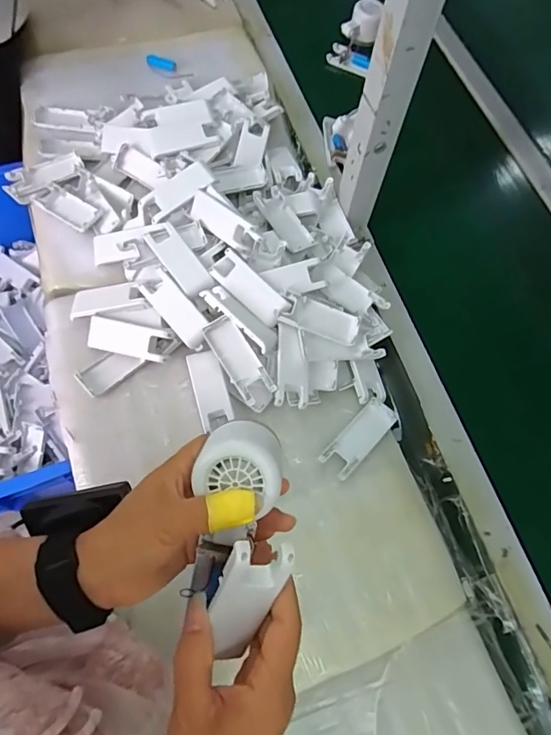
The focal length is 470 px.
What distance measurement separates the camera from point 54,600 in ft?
0.944

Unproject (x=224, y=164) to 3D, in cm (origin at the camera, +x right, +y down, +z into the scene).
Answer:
(-7.2, -28.4, 66.2)

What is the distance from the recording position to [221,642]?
0.297 metres

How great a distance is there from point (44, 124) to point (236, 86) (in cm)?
29.9

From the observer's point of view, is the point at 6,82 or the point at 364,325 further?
the point at 6,82

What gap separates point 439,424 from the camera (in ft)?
1.906

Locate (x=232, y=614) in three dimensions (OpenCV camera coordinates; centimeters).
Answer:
(-2.6, 14.9, 28.6)

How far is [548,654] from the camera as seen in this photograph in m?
0.481

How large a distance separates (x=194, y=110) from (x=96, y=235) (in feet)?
0.754

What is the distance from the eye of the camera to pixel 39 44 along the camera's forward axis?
80.8 cm

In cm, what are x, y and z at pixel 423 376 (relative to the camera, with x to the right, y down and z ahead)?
(19.0, 1.1, 61.0)

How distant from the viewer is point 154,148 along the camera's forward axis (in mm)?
652

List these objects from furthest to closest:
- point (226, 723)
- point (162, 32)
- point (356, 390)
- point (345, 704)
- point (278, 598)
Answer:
point (162, 32), point (356, 390), point (345, 704), point (278, 598), point (226, 723)

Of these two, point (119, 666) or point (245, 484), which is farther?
point (119, 666)

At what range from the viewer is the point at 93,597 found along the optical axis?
294mm

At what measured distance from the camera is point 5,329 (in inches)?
30.15

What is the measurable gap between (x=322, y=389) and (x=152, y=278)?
0.805 feet

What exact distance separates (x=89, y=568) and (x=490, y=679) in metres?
0.412

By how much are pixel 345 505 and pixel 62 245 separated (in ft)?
1.603

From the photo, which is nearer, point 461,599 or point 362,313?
point 461,599

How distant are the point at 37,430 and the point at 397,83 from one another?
24.41 inches

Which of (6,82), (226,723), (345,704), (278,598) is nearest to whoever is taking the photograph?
(226,723)

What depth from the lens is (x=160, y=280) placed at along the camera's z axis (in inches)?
22.43
